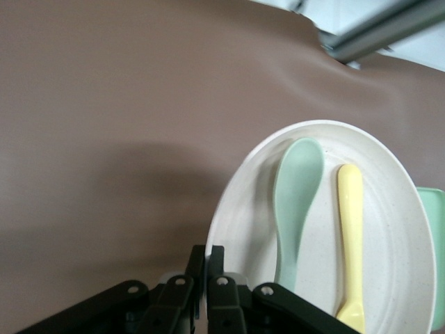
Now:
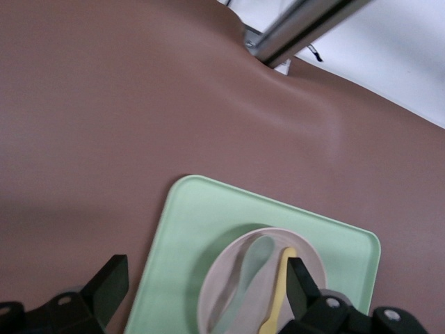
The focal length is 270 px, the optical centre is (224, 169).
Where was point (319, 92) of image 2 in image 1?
[383, 78]
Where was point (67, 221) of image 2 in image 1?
hidden
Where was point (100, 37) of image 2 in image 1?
[214, 73]
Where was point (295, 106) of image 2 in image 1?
[368, 96]
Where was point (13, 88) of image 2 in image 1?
[161, 141]
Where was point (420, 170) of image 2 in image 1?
out of view
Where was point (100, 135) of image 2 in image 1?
[234, 164]
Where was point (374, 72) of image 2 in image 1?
[419, 46]
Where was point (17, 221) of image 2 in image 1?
hidden
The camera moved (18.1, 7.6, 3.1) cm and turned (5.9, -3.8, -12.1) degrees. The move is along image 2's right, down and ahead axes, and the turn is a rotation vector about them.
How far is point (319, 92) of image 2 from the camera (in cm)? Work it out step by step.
In image 1: (383, 78)
Lens distortion: small
Without the rotation = (383, 78) rotated by (-5.9, 3.8, 12.1) degrees = (417, 142)
Disparity in x = 417 − 319 = 98 px
Pixels from centre = 417 − 224 = 193 px
Depth = (focal length × move right − pixels from centre × move ahead) ÷ disparity = (270 × 18.1 − 193 × 3.1) ÷ 98 = (4887 − 598.3) ÷ 98 = 4288.7 ÷ 98 = 43.8 cm
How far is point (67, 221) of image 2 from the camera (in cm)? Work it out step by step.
In image 1: hidden, so can't triangulate
Depth by eye ≈ 30.5 cm
